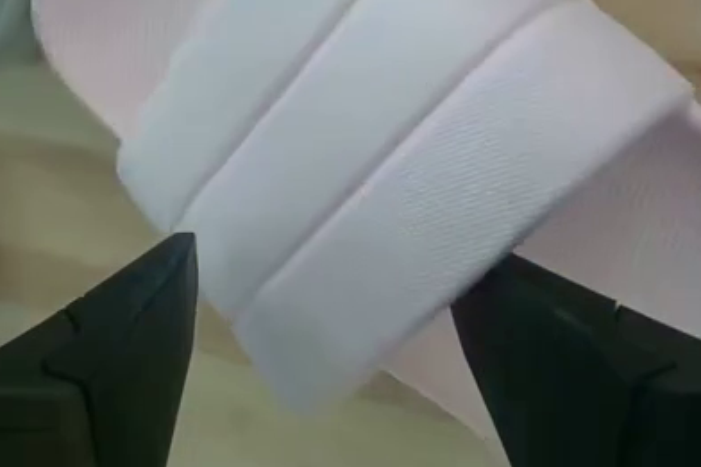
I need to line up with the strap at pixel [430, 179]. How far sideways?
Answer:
Close to 0.6 in right.
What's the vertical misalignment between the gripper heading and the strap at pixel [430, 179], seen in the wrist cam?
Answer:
I'd say 0.7 in up.
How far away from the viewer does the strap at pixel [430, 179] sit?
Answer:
Around 4.0 in.
